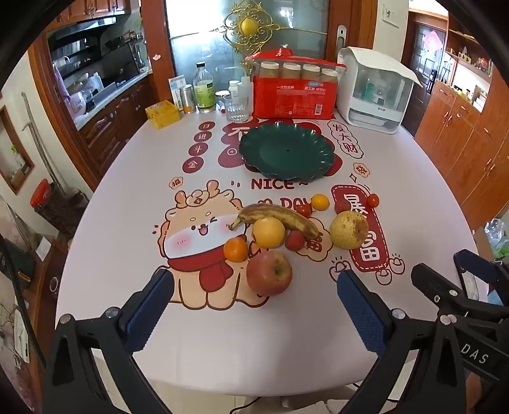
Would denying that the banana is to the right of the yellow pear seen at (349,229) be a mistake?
no
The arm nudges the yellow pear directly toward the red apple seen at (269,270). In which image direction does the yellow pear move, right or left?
left
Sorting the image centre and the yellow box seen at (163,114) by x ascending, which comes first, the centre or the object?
the object
